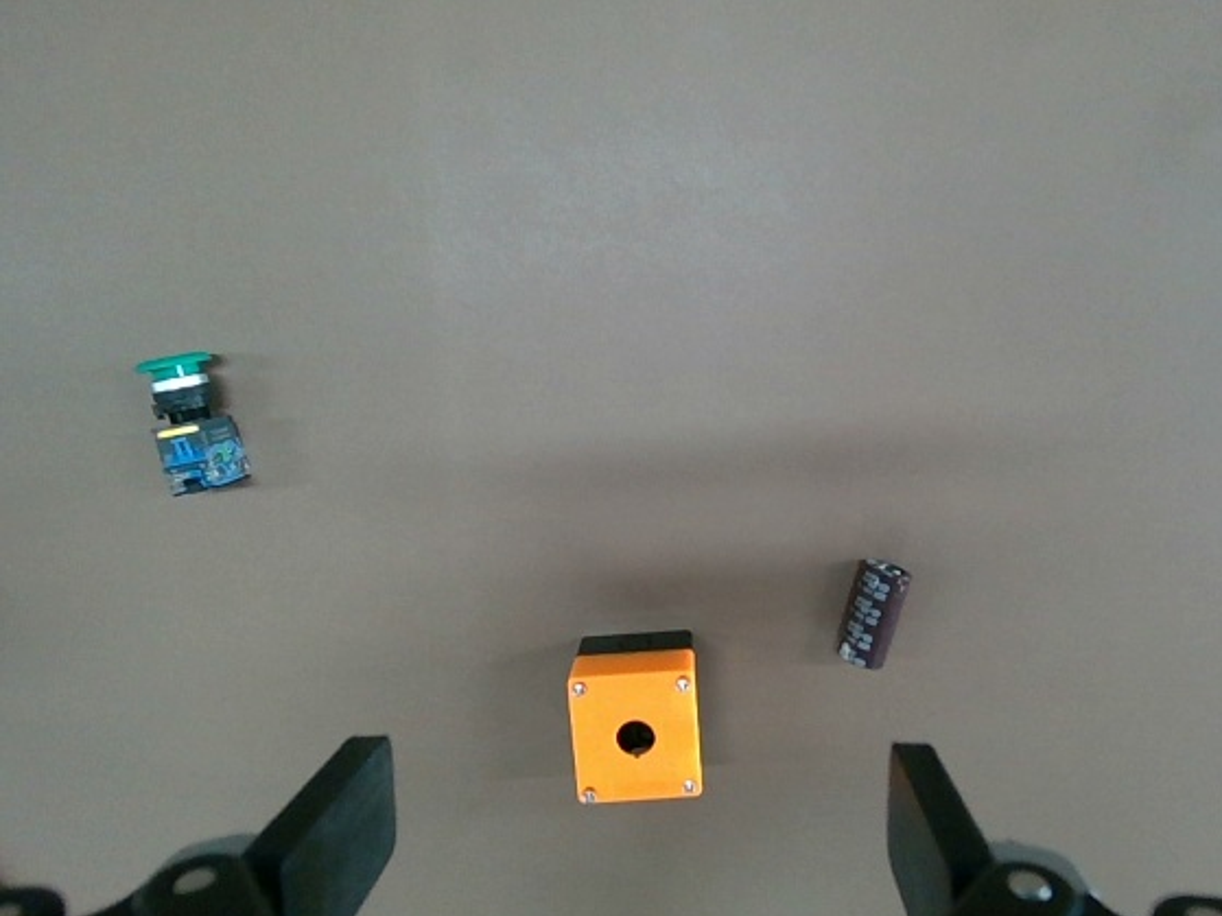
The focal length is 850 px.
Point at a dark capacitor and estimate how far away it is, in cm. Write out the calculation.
Location: (882, 584)
Endpoints: (855, 665), (887, 563)
Apparent size = √((887 - 855)² + (665 - 563)²) = 107 px
Physical size ≈ 6.6 cm
Depth = focal length · physical size / apparent size = 850 · 6.6 / 107 = 52.4 cm
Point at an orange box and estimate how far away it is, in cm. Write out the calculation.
Location: (635, 687)
Endpoints: (629, 634), (639, 799)
Apparent size = √((639 - 629)² + (799 - 634)²) = 165 px
Physical size ≈ 9.7 cm
Depth = focal length · physical size / apparent size = 850 · 9.7 / 165 = 50.0 cm
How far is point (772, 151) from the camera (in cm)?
48.6
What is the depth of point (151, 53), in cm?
46.8
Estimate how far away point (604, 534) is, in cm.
52.5
